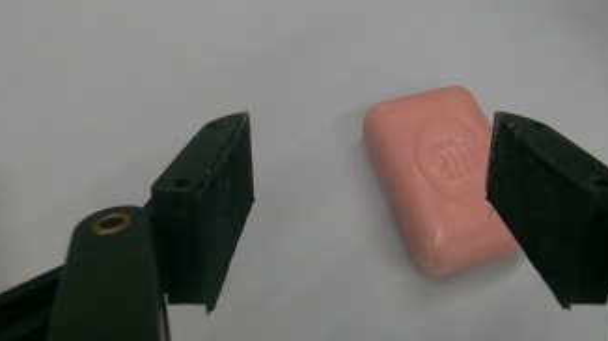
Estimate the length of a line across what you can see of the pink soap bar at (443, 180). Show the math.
True size ≈ 7.4 cm
Edges: (415, 95), (471, 263)
Size in pixels = √((471 − 415)² + (263 − 95)²) = 177 px
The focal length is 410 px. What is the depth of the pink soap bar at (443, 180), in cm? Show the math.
Depth = focal length × true size / size in pixels = 410 × 7.4 / 177 = 17.1 cm
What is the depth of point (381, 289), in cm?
16.4
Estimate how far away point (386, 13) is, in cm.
25.2
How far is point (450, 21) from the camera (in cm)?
25.0
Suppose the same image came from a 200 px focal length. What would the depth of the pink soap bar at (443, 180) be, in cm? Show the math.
Depth = focal length × true size / size in pixels = 200 × 7.4 / 177 = 8.4 cm
